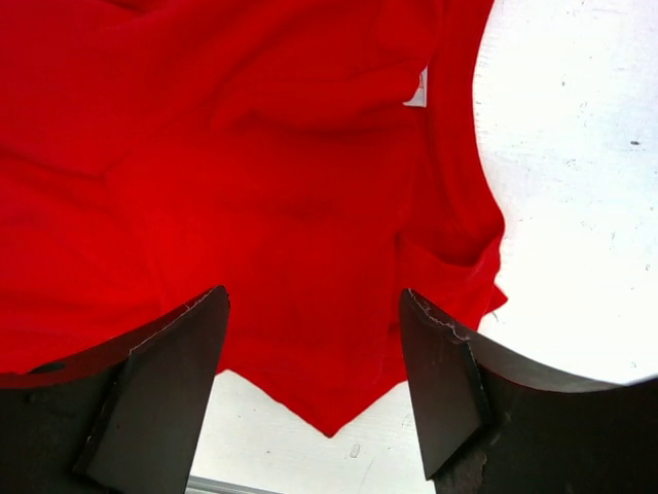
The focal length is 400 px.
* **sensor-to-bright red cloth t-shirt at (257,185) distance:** 0.24m.
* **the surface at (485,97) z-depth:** 0.22m.
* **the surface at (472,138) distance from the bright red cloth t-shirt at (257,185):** 0.13m.
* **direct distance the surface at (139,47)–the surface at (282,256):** 0.14m.
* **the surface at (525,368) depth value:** 0.08m.
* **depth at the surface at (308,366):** 0.27m.
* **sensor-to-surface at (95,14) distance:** 0.22m.
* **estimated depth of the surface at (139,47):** 0.22m.
